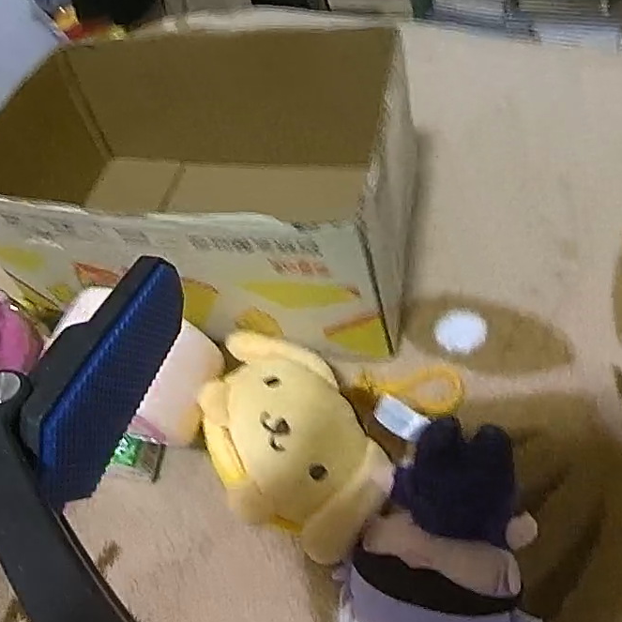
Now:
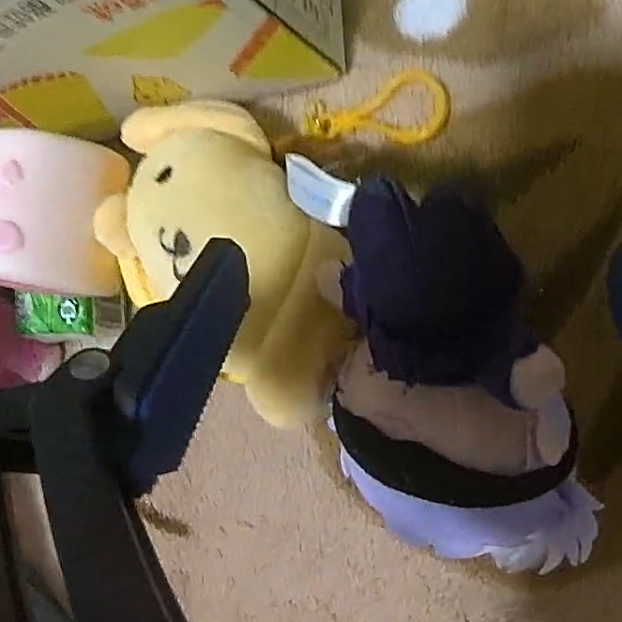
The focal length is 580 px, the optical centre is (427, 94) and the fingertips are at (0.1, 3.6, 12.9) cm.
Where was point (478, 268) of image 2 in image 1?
[497, 473]
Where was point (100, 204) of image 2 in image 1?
[207, 383]
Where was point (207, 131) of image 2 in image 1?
[301, 365]
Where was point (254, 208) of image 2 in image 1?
[340, 422]
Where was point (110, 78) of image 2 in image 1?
[234, 302]
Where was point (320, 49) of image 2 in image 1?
[390, 339]
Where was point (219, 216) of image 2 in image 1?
[318, 419]
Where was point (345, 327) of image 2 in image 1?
[383, 506]
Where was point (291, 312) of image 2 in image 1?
[351, 490]
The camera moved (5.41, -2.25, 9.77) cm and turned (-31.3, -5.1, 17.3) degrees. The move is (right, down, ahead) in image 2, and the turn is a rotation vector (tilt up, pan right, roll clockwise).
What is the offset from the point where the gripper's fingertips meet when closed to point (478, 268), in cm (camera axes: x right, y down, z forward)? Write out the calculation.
In image 1: (497, 473)
Lens distortion: too large to triangulate
Depth ≈ 10.6 cm
Right of the camera = (x − centre x) × depth / focal length = (478 − 427) × 10.6 / 580 = 0.9 cm
Down from the camera = (y − centre y) × depth / focal length = (268 − 94) × 10.6 / 580 = 3.2 cm
Offset = (right, down, depth) − fingertips = (0.9, 3.2, 10.6) − (0.1, 3.6, 12.9) = (0.8, -0.4, -2.3) cm
Between the fingers? yes
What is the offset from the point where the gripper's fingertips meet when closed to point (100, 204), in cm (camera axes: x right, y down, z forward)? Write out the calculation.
In image 1: (207, 383)
Lens distortion: too large to triangulate
Depth ≈ 16.4 cm
Right of the camera ≈ -10.6 cm
Down from the camera ≈ 3.6 cm
Offset = (right, down, depth) − fingertips = (-10.6, 3.6, 16.4) − (0.1, 3.6, 12.9) = (-10.7, 0.0, 3.5) cm
Between the fingers? no
